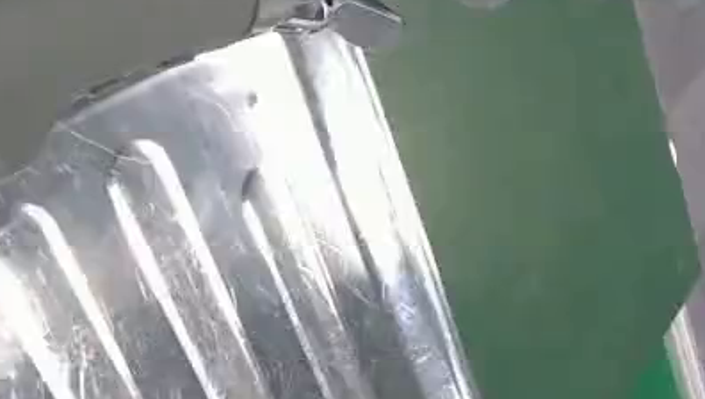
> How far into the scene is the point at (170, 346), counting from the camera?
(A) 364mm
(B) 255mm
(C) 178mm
(B) 255mm
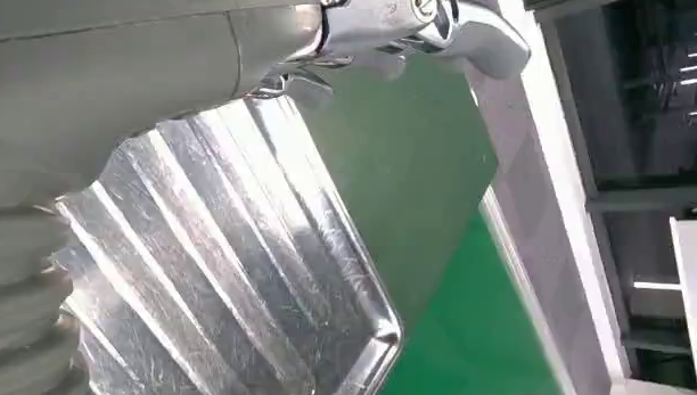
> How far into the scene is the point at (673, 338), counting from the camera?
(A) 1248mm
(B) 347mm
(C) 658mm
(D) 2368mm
(D) 2368mm
